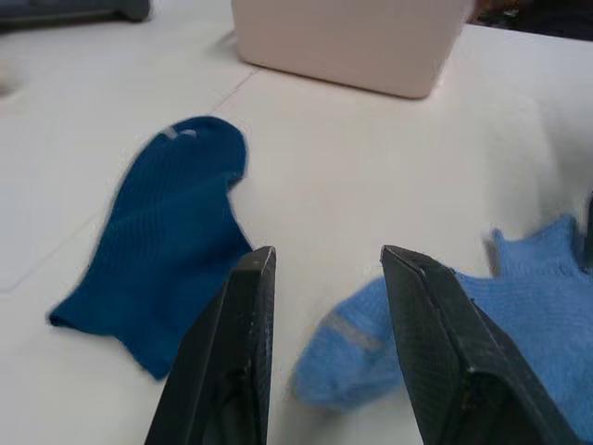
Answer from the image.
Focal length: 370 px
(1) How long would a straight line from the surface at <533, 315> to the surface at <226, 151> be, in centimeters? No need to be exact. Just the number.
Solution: 21
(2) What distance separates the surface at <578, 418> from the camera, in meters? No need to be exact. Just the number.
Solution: 0.14
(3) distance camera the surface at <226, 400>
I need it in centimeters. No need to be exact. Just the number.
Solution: 6
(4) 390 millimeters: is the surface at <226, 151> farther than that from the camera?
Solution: No.
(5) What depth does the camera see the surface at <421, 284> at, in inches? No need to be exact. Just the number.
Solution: 3
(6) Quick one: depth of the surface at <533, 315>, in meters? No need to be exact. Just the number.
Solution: 0.17
